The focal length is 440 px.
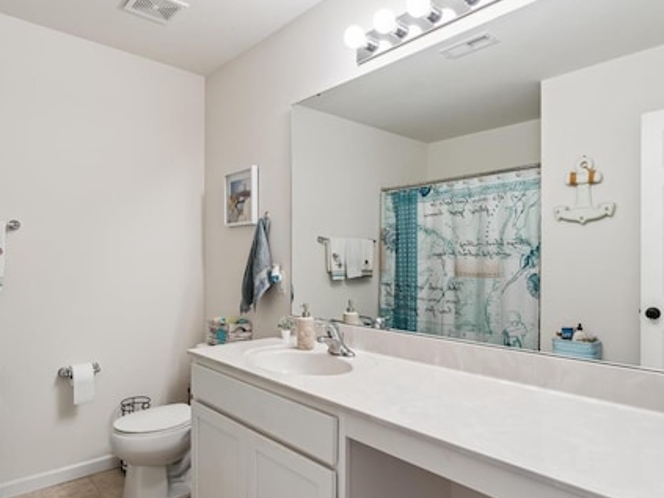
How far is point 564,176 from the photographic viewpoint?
1314 millimetres

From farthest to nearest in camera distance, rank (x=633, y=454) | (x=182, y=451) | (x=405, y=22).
(x=182, y=451), (x=405, y=22), (x=633, y=454)

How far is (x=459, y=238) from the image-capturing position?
1.61 metres

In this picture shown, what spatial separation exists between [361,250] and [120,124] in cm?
170

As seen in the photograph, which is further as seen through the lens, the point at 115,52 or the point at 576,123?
the point at 115,52

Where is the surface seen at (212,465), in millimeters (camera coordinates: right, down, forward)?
(-459, 832, 1665)

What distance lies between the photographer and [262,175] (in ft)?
8.05

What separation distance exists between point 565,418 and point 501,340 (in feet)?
1.27

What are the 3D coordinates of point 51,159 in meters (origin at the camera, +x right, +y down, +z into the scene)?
(-1.52, -0.48, 2.37)

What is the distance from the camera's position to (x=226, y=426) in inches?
62.7

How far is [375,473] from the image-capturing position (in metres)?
1.24

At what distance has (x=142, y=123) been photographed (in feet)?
8.84

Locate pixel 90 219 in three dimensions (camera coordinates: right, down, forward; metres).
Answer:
(-1.37, -0.17, 2.48)

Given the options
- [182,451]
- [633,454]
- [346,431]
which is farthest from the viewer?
[182,451]

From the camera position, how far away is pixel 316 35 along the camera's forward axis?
2.17 metres

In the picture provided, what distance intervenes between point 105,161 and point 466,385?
2291 mm

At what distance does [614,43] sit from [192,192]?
238cm

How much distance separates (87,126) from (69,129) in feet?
0.30

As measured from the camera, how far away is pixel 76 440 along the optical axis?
241 centimetres

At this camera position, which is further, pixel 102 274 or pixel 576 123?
pixel 102 274

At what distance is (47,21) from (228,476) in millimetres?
2391

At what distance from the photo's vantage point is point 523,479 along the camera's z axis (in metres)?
0.84

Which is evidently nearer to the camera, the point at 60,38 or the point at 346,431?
the point at 346,431
